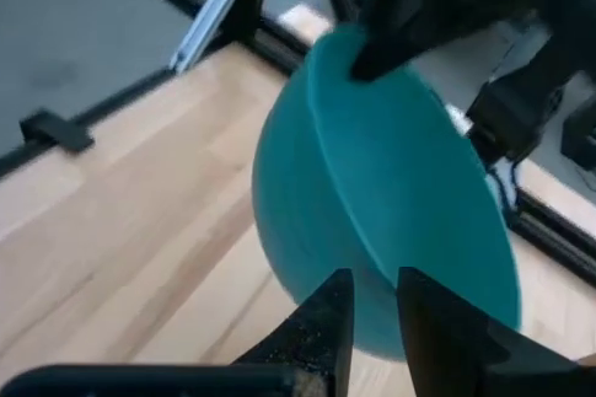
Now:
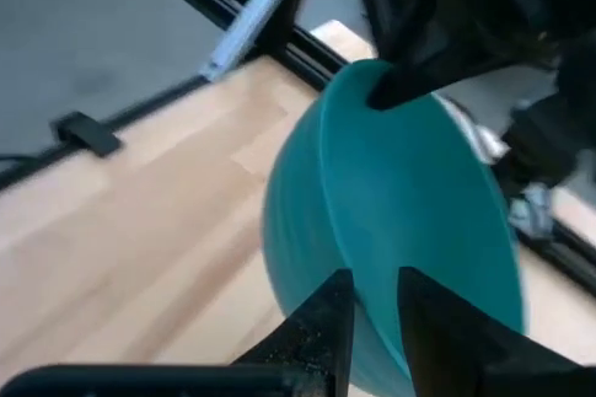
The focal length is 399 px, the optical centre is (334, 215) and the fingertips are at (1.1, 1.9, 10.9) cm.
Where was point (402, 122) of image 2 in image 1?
[384, 96]
